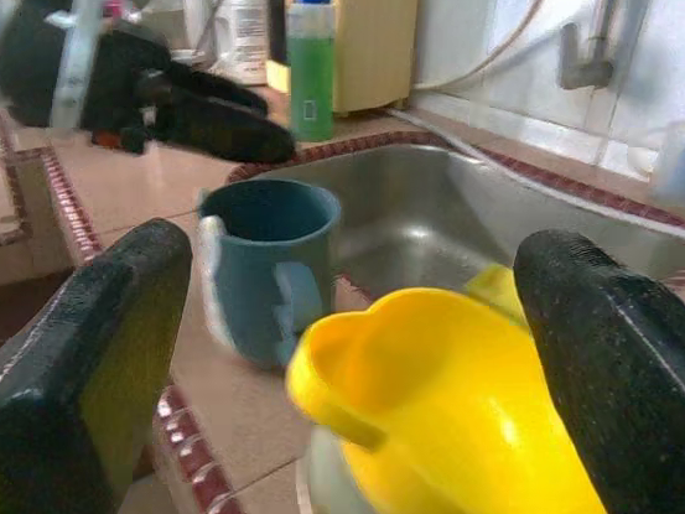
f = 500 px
1. Teleop here, how wide is the mug at (281, 248) so I can set the jaws?
A) 7.2cm
B) 11.4cm
C) 18.1cm
A) 7.2cm
2. Looking at this picture, how long is the mug at (281, 248)?
A) 7.3cm
B) 11.3cm
B) 11.3cm
3. Work out how far the white container at (240, 22) is from the mug at (281, 248).
A) 78.8cm
B) 556.4cm
C) 290.0cm
D) 151.1cm
A) 78.8cm
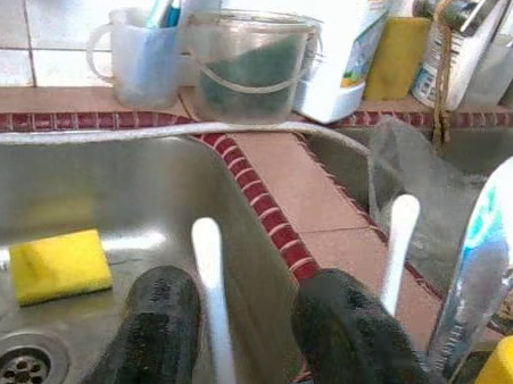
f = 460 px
4. Teleop here, how wide is the yellow sponge at (65, 265) so I can set the jaws?
A) 5.2cm
B) 9.2cm
B) 9.2cm
5. Work out how far the yellow sponge at (65, 265) is from the thin white utensil handle at (406, 206).
A) 184.6cm
B) 39.6cm
C) 85.5cm
B) 39.6cm
